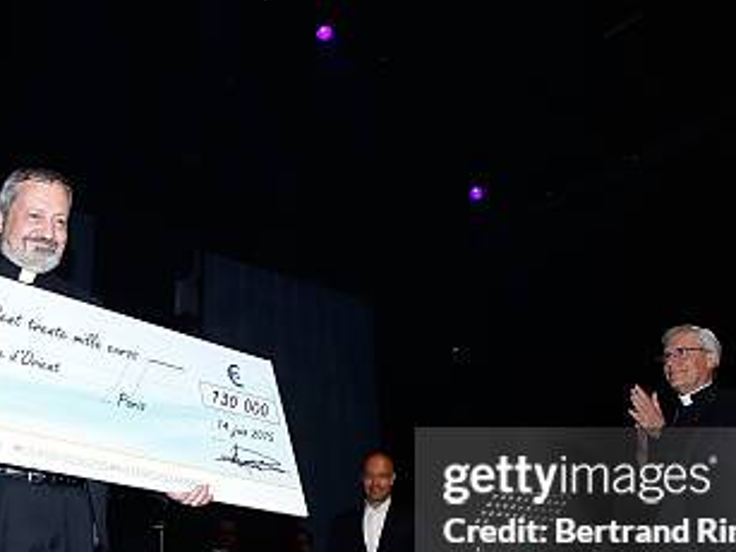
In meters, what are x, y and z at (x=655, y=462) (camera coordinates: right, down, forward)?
(1.22, 0.79, 4.33)

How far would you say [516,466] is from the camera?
8785 millimetres

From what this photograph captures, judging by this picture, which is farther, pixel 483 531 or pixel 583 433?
pixel 583 433

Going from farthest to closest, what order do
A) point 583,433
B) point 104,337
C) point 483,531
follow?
point 583,433
point 483,531
point 104,337

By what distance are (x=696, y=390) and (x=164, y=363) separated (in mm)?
2489

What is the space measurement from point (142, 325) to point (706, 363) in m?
2.56

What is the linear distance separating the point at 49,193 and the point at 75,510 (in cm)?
77

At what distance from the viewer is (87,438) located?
7.45ft

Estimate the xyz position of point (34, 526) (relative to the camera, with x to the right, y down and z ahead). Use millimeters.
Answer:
(-742, 558, 2147)

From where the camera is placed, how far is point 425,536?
8160 millimetres

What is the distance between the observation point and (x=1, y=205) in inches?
97.5

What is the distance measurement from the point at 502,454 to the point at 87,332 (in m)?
7.18

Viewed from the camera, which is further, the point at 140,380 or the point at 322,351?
the point at 322,351

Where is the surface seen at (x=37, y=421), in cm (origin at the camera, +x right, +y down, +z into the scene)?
(-75, 33, 219)

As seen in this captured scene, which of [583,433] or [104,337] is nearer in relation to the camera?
[104,337]

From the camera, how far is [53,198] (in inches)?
95.6

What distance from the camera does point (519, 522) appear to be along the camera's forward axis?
6.50 metres

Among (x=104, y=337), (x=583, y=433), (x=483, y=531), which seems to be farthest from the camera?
(x=583, y=433)

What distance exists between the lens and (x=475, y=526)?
7520 millimetres

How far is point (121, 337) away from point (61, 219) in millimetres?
333

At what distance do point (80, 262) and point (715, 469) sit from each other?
231 inches

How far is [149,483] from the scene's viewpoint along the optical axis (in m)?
2.35

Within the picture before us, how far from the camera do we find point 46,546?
85.0 inches
